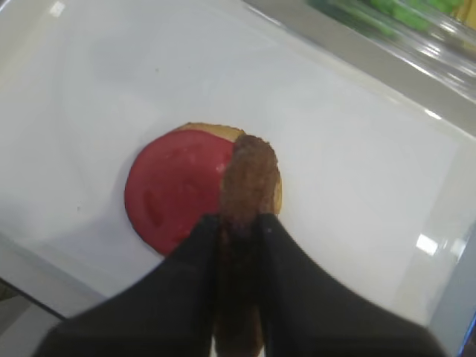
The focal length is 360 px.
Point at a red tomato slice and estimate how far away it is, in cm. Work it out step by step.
Position in the image: (175, 190)
Edges: (153, 247), (197, 123)
Size in the image = √((197 - 153)² + (247 - 123)²) = 132 px
Real size ≈ 8.3 cm
Depth = focal length × real size / size in the image = 360 × 8.3 / 132 = 22.6 cm
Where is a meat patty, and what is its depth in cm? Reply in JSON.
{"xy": [248, 174], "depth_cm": 12.1}
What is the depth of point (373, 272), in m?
0.254
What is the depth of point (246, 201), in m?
0.117
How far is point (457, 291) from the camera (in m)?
0.249
